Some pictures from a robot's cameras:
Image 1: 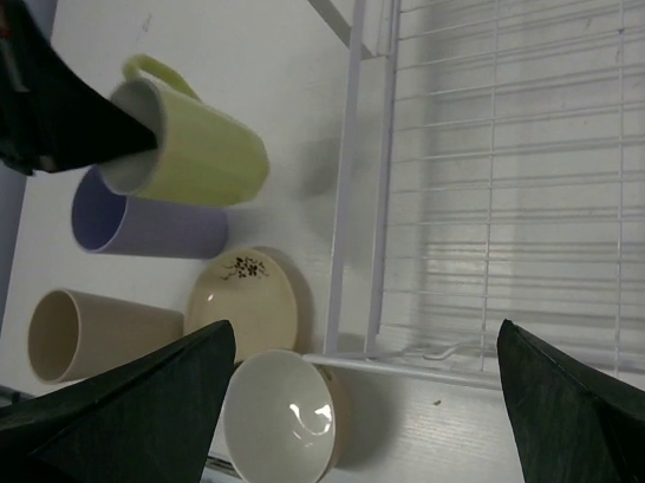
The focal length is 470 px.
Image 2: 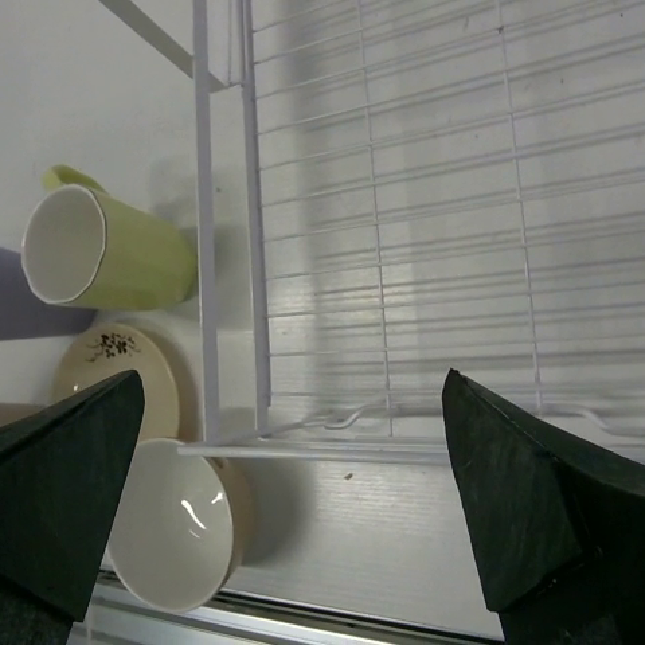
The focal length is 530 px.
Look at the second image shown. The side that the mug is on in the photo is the left.
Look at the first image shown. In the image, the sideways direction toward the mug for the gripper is left.
